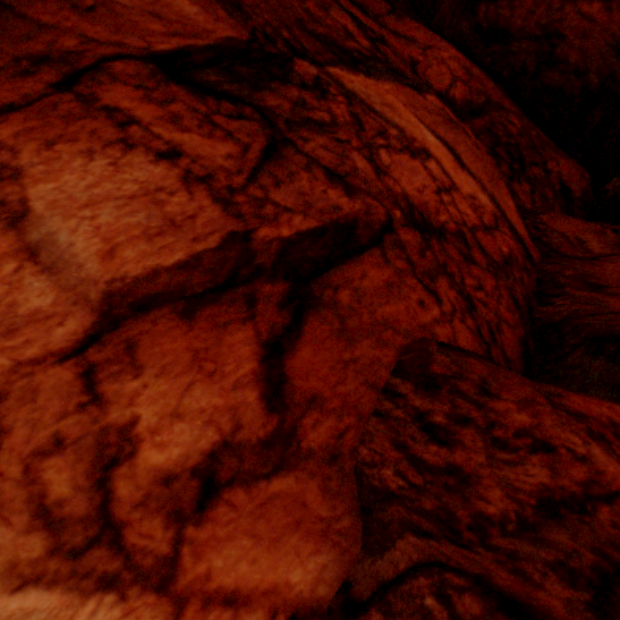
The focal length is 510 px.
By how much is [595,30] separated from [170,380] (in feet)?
32.4

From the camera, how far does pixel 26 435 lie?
2431mm

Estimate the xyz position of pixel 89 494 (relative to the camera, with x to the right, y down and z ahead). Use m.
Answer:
(-0.95, 0.80, 2.34)

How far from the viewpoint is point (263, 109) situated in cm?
400

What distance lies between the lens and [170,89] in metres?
3.82

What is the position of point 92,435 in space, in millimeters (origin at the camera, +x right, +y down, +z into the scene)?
(-987, 572, 2459)

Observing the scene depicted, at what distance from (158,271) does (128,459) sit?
1.03 m

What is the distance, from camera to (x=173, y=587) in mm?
2206

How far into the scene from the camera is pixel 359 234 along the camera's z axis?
351 centimetres

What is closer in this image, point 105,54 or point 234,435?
point 234,435

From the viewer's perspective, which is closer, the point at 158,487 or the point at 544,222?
the point at 158,487

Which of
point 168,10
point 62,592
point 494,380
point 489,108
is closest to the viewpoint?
point 62,592

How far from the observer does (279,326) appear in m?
2.92

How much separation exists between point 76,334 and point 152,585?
1232 mm

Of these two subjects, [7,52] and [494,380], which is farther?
[7,52]

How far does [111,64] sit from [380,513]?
3.62 meters

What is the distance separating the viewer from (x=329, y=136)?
4085 mm

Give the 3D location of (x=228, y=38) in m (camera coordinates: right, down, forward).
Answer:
(-0.73, -2.49, 4.61)

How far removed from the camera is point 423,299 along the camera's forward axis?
348 cm

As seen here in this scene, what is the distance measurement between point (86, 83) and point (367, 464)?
3.22m

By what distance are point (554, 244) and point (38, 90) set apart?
5220 mm

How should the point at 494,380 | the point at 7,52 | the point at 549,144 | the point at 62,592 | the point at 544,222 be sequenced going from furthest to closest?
1. the point at 549,144
2. the point at 544,222
3. the point at 7,52
4. the point at 494,380
5. the point at 62,592

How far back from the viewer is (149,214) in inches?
123
